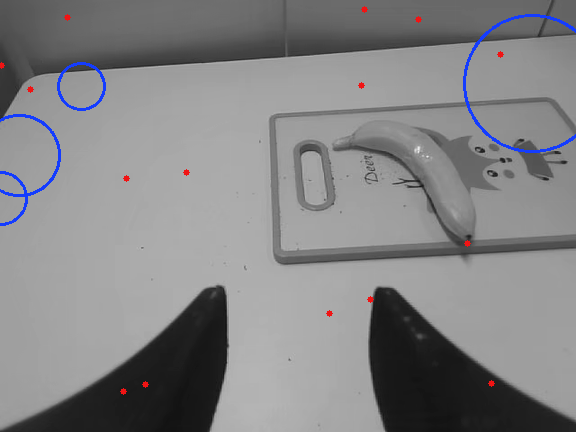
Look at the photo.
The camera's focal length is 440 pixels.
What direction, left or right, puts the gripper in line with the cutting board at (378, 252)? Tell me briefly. From what I can see, right.
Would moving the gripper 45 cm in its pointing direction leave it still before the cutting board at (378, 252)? No
